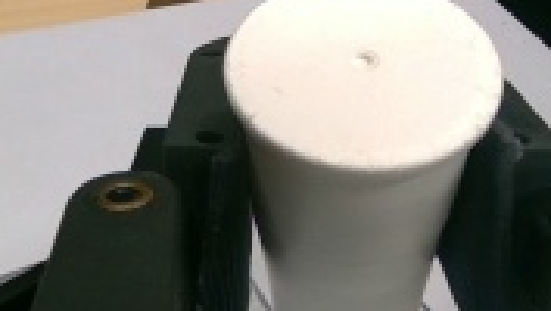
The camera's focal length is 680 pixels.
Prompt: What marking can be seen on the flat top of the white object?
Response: a small round dimple

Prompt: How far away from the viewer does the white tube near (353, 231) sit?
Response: Approximately 8.6cm.

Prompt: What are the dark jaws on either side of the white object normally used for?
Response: gripping and holding objects

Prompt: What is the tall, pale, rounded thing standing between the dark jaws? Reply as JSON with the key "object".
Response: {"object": "white cylinder"}

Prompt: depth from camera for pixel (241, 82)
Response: Approximately 8.3cm.

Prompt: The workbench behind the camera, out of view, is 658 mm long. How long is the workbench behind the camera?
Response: 658 mm

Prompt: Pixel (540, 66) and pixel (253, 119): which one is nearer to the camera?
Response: Pixel (253, 119).

